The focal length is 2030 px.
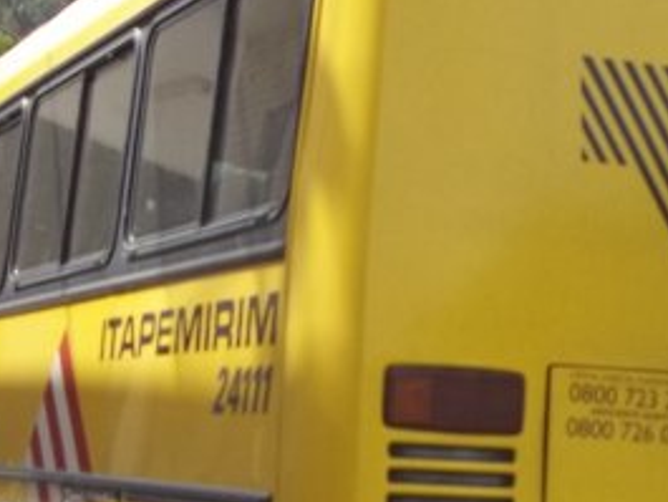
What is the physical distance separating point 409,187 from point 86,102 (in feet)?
8.93

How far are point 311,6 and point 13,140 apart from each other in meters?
3.39

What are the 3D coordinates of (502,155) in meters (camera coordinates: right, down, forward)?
(0.41, -0.23, 4.89)

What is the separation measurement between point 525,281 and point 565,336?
0.55ft

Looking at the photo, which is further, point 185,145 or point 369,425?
point 185,145

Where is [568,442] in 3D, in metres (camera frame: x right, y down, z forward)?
(0.56, 0.46, 4.84)

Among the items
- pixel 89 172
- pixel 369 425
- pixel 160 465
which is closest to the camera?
pixel 369 425

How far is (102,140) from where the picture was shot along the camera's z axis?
702cm

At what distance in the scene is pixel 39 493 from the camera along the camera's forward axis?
7.17m

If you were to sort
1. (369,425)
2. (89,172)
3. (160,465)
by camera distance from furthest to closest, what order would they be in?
1. (89,172)
2. (160,465)
3. (369,425)

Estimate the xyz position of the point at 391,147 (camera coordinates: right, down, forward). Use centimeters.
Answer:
(14, -24, 479)

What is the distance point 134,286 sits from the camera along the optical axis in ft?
20.7

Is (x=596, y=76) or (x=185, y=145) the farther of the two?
(x=185, y=145)

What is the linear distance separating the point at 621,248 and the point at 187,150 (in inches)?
62.4

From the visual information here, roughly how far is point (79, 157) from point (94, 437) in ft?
3.85

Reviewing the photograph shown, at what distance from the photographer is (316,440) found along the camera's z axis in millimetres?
4785

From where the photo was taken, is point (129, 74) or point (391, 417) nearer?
point (391, 417)

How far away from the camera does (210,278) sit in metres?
5.64

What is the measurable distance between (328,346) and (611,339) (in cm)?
70

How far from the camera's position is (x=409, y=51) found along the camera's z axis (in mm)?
4852

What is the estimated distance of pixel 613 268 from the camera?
4.97 meters

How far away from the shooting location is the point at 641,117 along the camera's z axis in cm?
506

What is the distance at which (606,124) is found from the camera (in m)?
5.02
